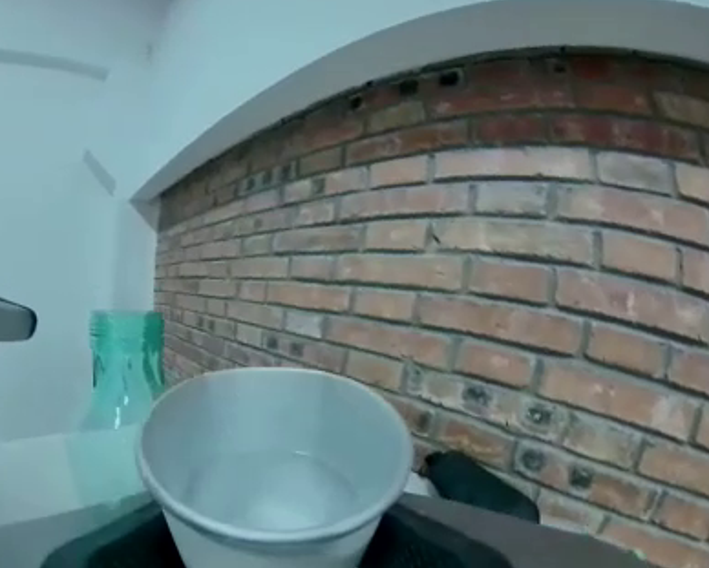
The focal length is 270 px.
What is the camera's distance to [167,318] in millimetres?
992

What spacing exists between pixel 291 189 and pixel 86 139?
1.189m

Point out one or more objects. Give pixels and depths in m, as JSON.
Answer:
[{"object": "cup", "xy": [273, 495], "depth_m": 0.081}, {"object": "jar", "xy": [121, 366], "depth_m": 0.153}]

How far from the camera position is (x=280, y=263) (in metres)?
0.639

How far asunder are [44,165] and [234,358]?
129.2 cm

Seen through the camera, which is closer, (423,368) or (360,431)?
(360,431)

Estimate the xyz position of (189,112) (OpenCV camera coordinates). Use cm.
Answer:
(-44.5, -54.5, 70.7)

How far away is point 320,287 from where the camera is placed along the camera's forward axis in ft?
1.864

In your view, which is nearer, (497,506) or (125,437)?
(125,437)

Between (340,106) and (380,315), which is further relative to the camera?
(340,106)

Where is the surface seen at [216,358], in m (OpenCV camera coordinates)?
(-0.415, 0.219, 0.749)

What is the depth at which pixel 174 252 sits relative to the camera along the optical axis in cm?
98.3

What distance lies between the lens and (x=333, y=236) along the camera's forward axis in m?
0.568

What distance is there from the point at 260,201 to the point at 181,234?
0.483 metres

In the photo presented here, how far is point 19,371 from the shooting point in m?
0.611

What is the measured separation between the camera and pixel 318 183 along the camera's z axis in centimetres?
60.4

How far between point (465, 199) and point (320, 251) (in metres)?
0.280

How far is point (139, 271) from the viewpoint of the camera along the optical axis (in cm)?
106.0
